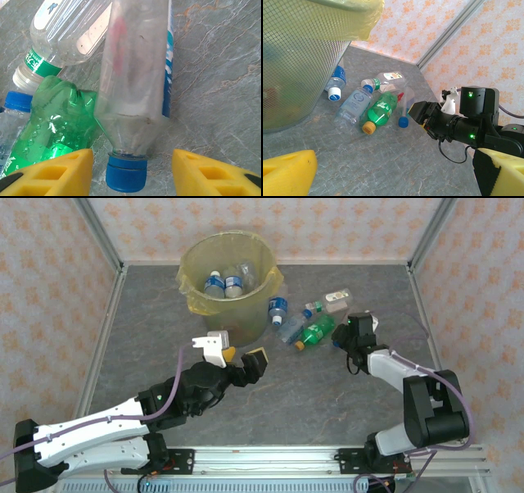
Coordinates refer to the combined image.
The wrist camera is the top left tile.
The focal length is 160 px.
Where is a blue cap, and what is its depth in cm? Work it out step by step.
Pixel: (126, 173)
Edges: (106, 170), (146, 175)
Span in the image = sqrt((146 - 106)^2 + (175 - 170)^2) = 40 px
Real span: about 2.9 cm
Distance from the camera = focal length * real span / span in the image = 160 * 2.9 / 40 = 11.6 cm
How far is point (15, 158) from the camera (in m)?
0.122
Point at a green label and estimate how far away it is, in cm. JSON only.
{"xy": [40, 64], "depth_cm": 17.5}
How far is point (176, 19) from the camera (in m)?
0.166
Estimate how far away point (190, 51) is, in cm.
15.2
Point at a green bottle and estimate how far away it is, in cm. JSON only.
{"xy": [53, 122], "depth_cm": 12.4}
